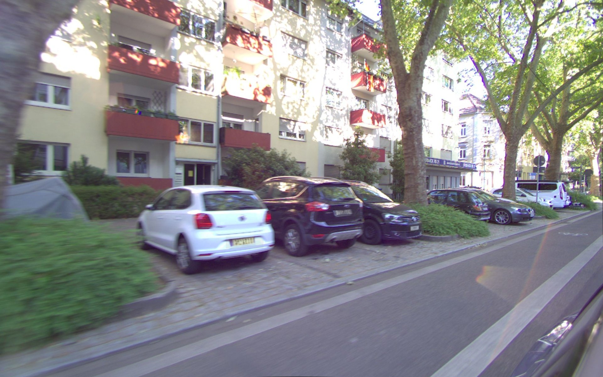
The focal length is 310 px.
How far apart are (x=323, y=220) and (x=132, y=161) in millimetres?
13403

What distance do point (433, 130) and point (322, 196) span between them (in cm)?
3146

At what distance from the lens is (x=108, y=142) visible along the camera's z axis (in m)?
15.2

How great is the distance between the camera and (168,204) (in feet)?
19.9

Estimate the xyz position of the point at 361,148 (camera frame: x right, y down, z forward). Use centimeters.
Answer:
(443, -246, 2167)

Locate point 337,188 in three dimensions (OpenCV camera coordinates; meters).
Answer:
(0.99, 0.09, 7.75)

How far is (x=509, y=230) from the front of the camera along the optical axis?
11.2m

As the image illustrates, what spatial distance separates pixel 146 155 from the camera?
16604 mm

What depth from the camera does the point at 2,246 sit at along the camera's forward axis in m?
3.69

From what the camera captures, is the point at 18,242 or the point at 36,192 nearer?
the point at 18,242

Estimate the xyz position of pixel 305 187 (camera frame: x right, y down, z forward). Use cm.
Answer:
(17, 6, 679)

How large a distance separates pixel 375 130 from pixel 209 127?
14.9 m

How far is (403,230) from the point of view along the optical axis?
7858 millimetres

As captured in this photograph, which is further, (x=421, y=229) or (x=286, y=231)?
(x=421, y=229)

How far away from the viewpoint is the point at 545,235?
10.2 meters

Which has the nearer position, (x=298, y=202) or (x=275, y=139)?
(x=298, y=202)

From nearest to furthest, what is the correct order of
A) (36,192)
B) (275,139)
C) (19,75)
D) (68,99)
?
(19,75) < (36,192) < (68,99) < (275,139)

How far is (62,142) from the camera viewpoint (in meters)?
13.2

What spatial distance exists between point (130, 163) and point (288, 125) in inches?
389

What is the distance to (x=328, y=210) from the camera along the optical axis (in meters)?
6.44

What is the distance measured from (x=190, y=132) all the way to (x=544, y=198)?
74.3 ft

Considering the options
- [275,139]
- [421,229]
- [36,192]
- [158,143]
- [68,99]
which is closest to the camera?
[36,192]

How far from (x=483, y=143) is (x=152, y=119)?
159 ft
